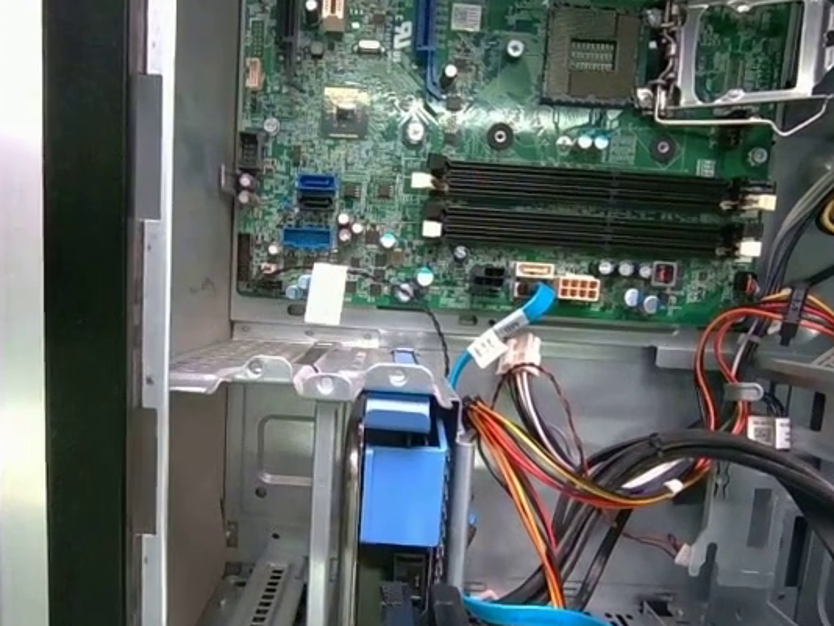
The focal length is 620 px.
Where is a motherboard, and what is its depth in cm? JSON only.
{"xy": [458, 144], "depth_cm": 28.1}
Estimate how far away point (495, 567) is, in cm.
32.2
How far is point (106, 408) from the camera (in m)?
0.14
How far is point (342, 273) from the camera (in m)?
0.24
